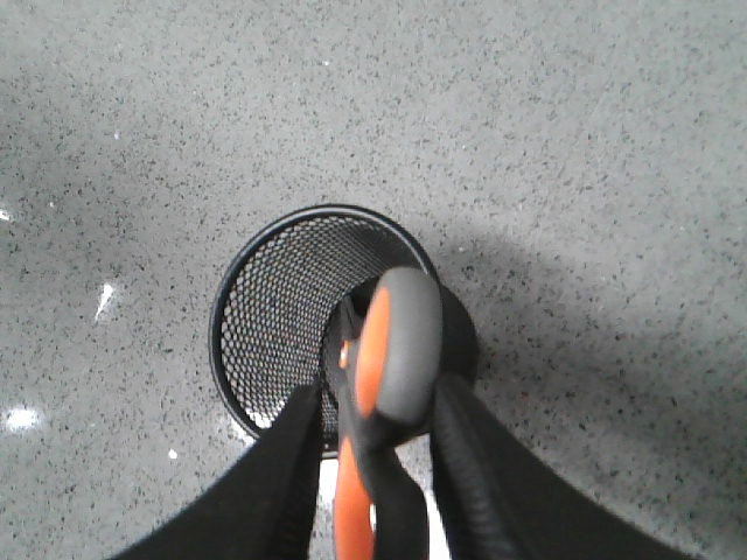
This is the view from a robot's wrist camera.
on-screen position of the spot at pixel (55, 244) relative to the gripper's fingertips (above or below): Above.
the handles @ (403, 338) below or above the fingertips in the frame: Above.
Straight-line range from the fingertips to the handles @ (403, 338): 1.0 in.
